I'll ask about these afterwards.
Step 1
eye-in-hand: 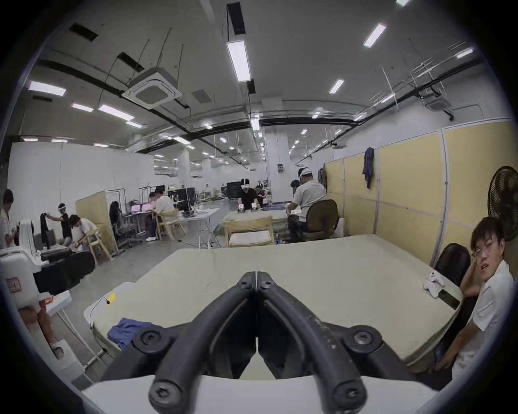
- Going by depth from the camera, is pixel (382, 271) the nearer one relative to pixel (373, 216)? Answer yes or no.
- Yes.
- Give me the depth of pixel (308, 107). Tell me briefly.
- 6210 mm.
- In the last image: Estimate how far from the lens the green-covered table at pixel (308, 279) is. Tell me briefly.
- Estimated at 784 mm.
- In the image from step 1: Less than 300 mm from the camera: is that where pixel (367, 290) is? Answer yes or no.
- No.
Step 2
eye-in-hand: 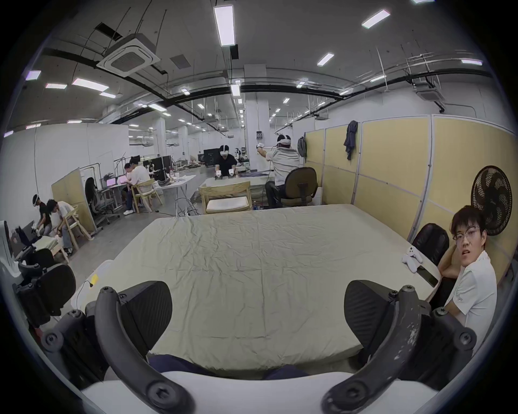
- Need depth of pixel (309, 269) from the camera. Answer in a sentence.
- It's 655 mm away.
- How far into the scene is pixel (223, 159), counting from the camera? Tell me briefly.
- Estimated at 3136 mm.
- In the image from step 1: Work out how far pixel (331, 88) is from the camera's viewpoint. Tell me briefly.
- About 4930 mm.
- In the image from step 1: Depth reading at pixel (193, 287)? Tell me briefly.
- Approximately 793 mm.
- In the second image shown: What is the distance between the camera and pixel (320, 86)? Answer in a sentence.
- It's roughly 5279 mm from the lens.
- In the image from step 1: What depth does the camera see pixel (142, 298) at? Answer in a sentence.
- It's roughly 628 mm from the lens.
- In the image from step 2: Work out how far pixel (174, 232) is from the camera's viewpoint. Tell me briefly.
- Depth: 1041 mm.
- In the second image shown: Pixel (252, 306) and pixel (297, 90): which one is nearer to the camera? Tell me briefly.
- Looks like pixel (252, 306).
